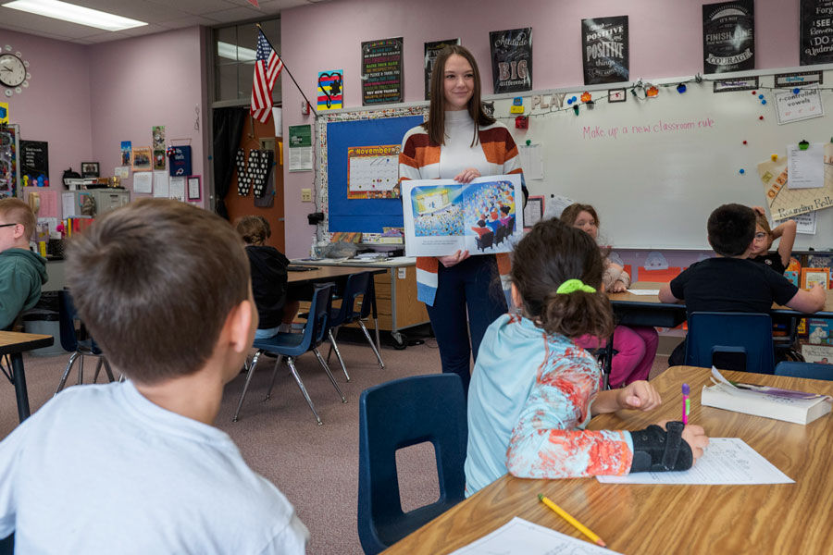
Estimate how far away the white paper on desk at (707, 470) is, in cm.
113.4
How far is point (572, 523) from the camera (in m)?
0.95
